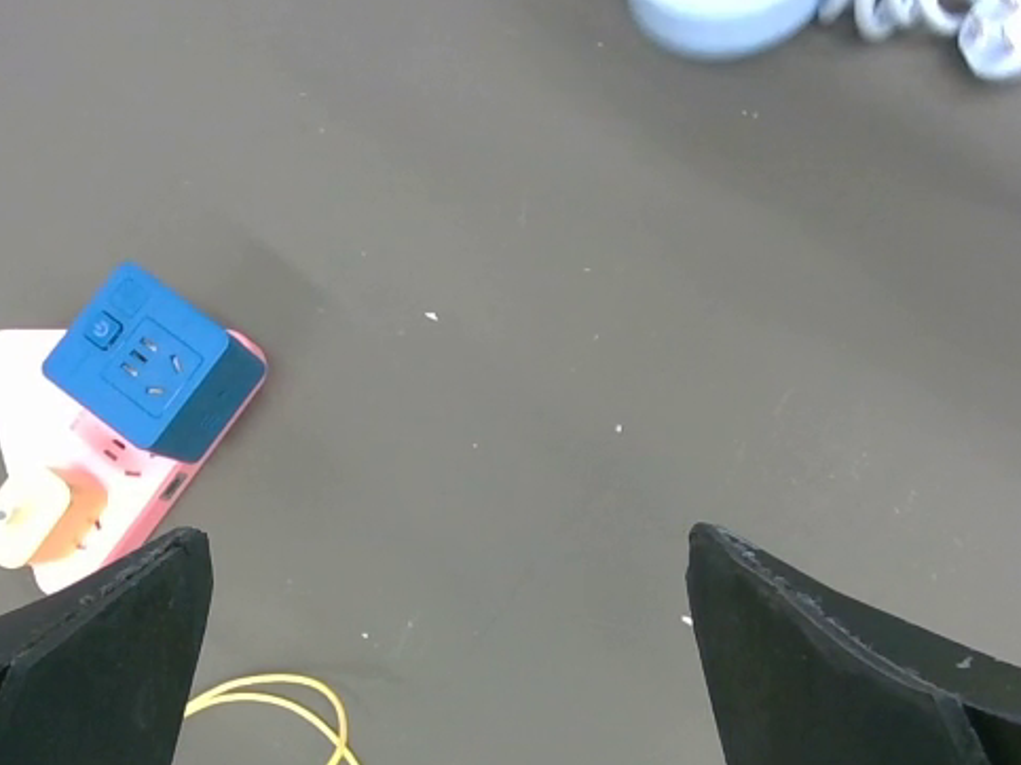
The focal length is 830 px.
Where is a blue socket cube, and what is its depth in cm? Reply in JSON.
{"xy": [140, 360], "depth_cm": 33.3}
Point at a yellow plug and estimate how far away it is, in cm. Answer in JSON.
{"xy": [41, 512], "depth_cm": 34.1}
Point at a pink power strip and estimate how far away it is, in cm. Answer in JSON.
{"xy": [45, 430], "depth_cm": 38.8}
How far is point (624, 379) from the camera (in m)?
0.381
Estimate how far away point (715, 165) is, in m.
0.397
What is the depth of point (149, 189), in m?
0.464
